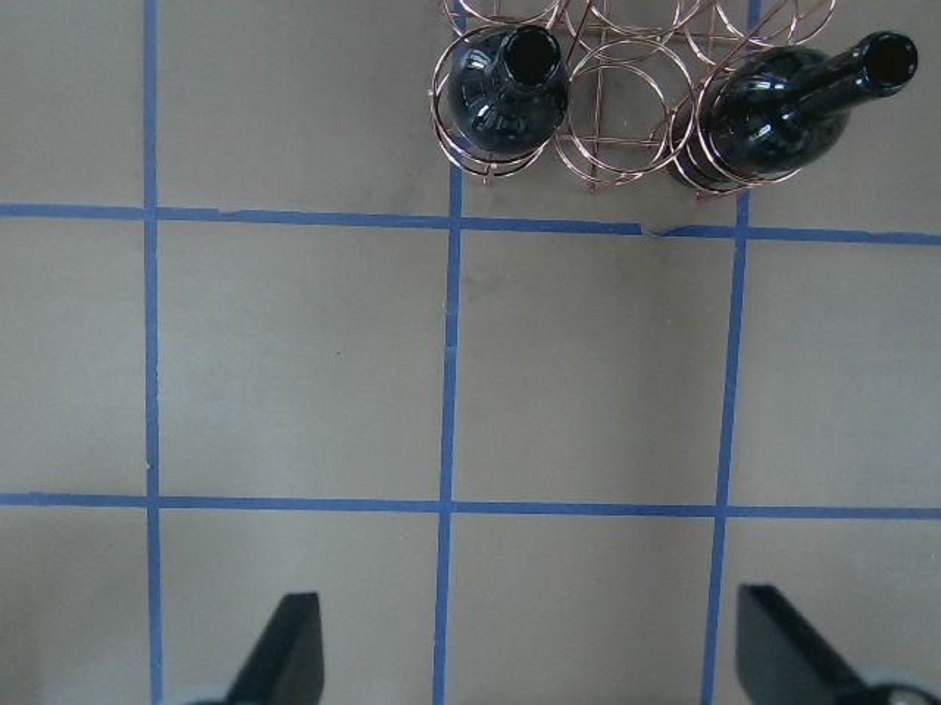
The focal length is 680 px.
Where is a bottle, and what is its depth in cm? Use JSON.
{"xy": [507, 84], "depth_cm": 30.9}
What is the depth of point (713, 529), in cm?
58.7
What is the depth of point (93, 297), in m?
0.548
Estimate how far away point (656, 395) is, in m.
0.573
